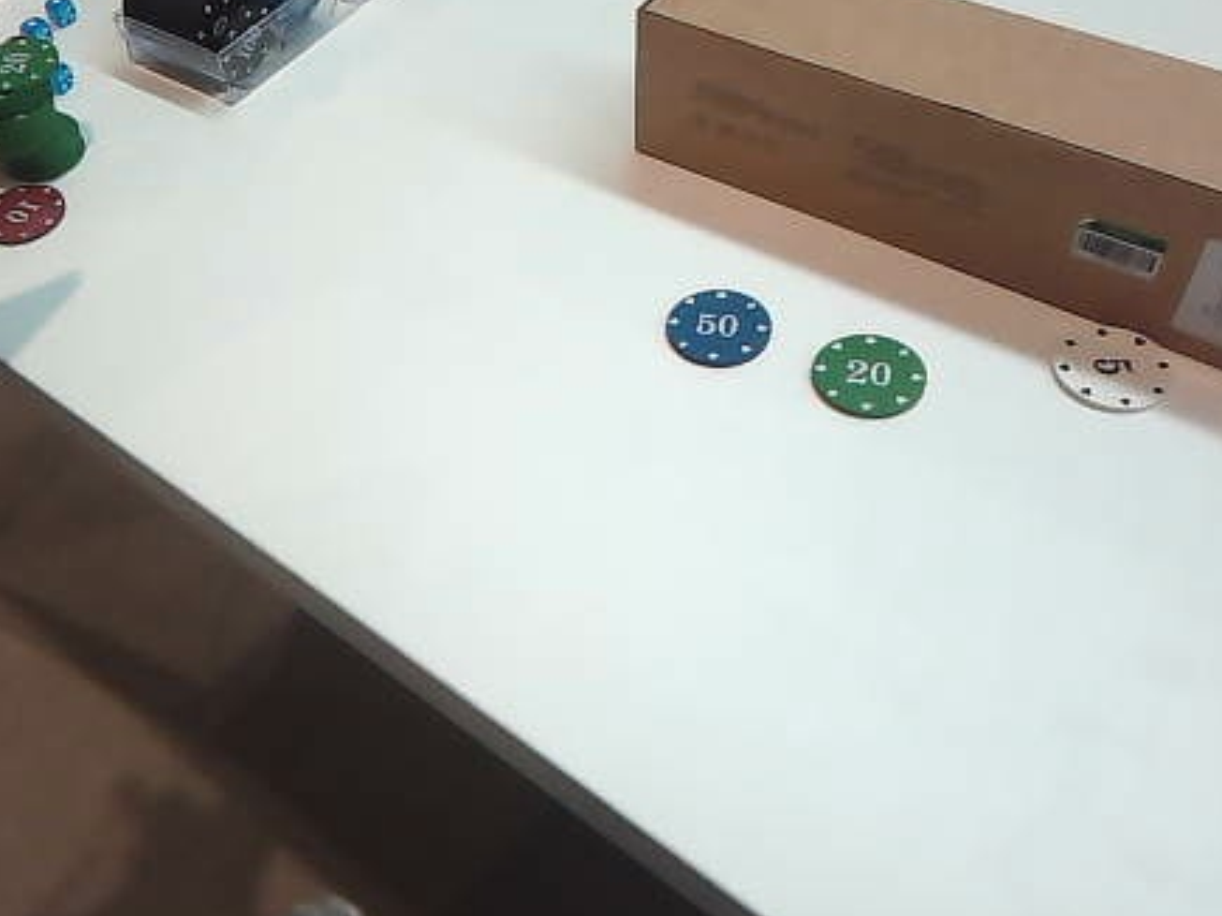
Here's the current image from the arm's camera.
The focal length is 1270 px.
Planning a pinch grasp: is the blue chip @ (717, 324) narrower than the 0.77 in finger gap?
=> no
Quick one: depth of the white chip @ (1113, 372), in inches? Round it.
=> about 17 in
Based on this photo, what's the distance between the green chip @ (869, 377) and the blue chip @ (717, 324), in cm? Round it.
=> about 6 cm
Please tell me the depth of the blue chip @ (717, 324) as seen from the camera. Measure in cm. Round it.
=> about 48 cm
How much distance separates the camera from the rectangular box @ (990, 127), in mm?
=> about 435 mm
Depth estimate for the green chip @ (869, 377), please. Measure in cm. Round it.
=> about 45 cm
